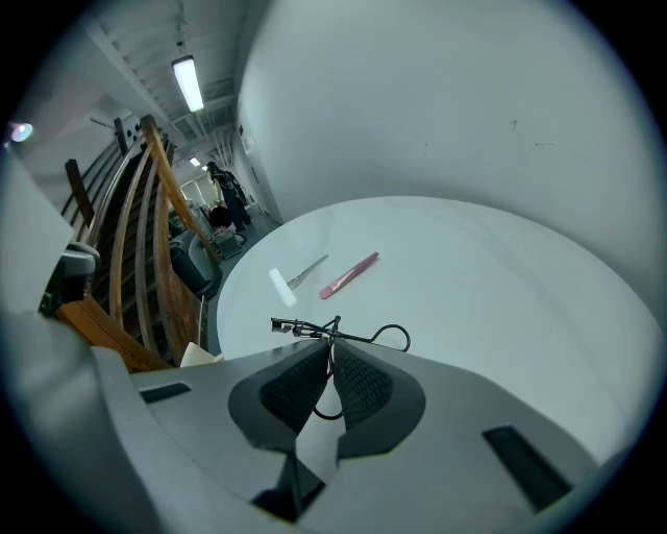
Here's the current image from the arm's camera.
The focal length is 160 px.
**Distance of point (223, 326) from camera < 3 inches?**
Nope

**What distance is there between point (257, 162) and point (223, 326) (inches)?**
107.2

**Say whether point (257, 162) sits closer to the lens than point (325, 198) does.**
Nope

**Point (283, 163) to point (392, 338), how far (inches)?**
65.5

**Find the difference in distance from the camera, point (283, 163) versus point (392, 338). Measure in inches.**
46.1

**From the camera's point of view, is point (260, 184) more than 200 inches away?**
Nope

